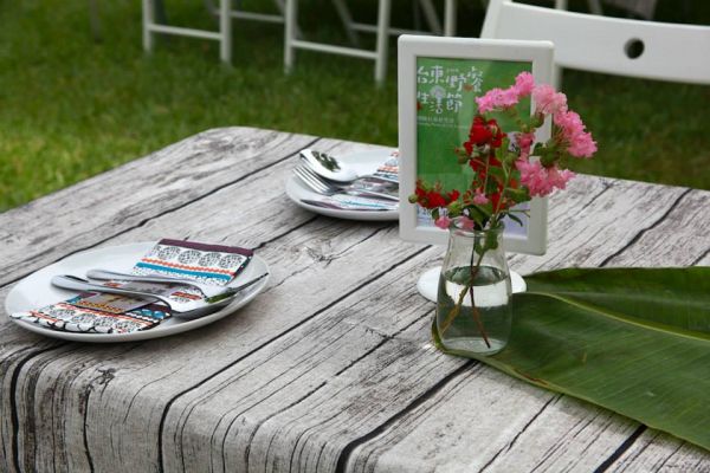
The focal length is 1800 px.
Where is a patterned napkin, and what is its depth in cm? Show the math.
Position in the image: (146, 310)
Opposite edges: (13, 317), (252, 251)
Span in the image = sqrt((252 - 13)**2 + (317 - 251)**2) = 248 px
Real span ~ 23.5 cm
Depth = focal length * real span / span in the image = 1800 * 23.5 / 248 = 170.6 cm
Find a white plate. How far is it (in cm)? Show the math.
Position in the image: (123, 263)
Opposite edges: (7, 296), (263, 289)
Span in the image = sqrt((263 - 7)**2 + (296 - 289)**2) = 256 px
Real span ~ 25.1 cm
Depth = focal length * real span / span in the image = 1800 * 25.1 / 256 = 176.5 cm
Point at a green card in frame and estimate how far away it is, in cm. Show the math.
Position in the image: (452, 116)
Opposite edges: (443, 244), (462, 38)
Span in the image = sqrt((462 - 443)**2 + (244 - 38)**2) = 207 px
Real span ~ 20.1 cm
Depth = focal length * real span / span in the image = 1800 * 20.1 / 207 = 174.8 cm
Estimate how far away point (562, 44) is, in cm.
233.2
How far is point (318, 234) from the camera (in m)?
1.928
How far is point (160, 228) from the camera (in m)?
1.950
